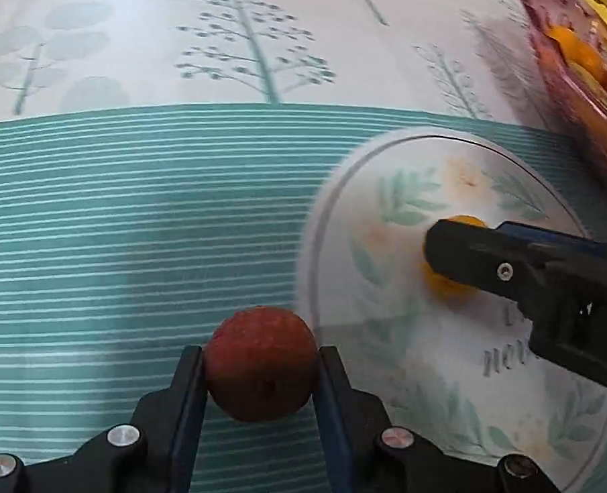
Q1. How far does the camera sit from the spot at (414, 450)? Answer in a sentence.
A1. The distance between the lens and the spot at (414, 450) is 76 mm.

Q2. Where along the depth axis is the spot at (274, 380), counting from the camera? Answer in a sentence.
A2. The distance from the camera to the spot at (274, 380) is 105 mm.

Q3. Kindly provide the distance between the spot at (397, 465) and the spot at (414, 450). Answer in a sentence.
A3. Going straight from the spot at (397, 465) to the spot at (414, 450) covers 5 mm.

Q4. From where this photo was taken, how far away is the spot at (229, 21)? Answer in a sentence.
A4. Measured from the camera, the spot at (229, 21) is 221 mm away.

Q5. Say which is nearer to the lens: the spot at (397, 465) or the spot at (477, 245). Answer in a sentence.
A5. Depth-wise, of the spot at (397, 465) and the spot at (477, 245), the nearer is the spot at (397, 465).

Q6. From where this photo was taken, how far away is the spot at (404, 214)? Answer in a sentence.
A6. The depth of the spot at (404, 214) is 183 mm.

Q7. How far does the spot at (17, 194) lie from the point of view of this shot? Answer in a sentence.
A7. The spot at (17, 194) sits 141 mm from the camera.

